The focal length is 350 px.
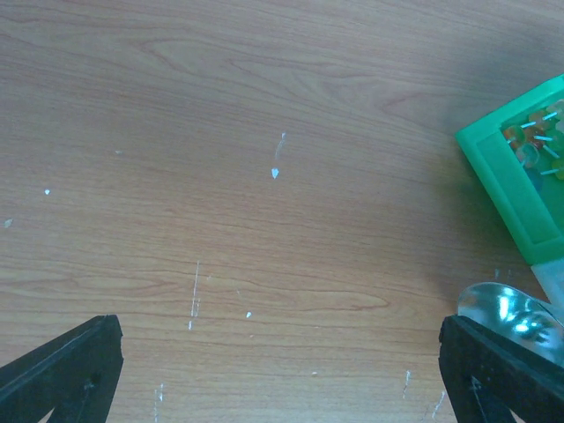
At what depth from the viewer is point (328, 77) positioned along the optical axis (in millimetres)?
295

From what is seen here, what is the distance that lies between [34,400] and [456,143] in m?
0.334

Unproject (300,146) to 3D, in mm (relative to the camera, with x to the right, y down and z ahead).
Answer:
(17, -53, 276)

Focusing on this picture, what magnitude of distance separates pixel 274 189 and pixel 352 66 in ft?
0.446

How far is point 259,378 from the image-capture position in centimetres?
23.5

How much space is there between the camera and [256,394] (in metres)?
0.232

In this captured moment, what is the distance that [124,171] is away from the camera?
0.244 m

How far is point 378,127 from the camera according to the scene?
0.295 meters

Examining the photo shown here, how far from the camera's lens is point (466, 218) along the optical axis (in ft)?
0.966

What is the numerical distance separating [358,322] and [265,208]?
0.359 feet

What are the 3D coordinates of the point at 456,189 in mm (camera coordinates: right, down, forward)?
(154, -20, 298)

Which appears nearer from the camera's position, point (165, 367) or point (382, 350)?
point (165, 367)

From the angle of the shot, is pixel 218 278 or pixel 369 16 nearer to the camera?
pixel 218 278

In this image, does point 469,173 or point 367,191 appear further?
point 469,173

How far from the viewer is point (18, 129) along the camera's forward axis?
9.29 inches

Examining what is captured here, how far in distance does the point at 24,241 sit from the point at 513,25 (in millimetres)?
480

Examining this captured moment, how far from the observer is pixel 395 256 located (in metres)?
0.274

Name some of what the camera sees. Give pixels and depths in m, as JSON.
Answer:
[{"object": "worktop", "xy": [264, 88], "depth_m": 0.281}]
